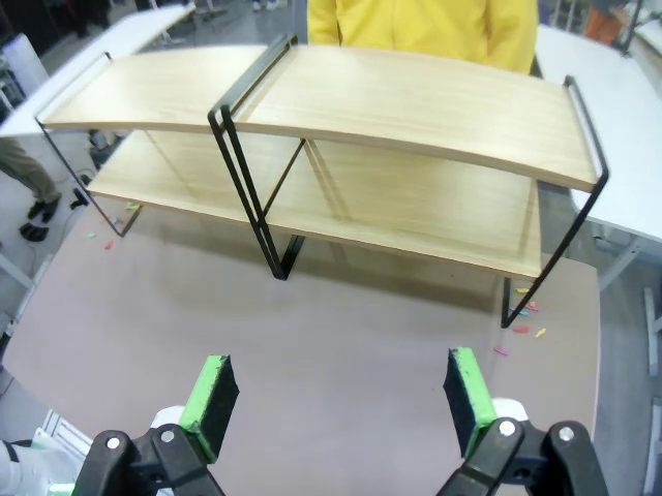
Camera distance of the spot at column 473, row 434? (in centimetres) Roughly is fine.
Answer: 9 centimetres from the camera.
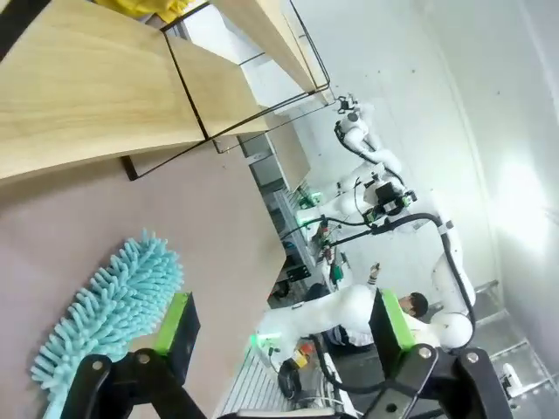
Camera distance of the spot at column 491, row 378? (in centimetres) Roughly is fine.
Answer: 8 centimetres from the camera.
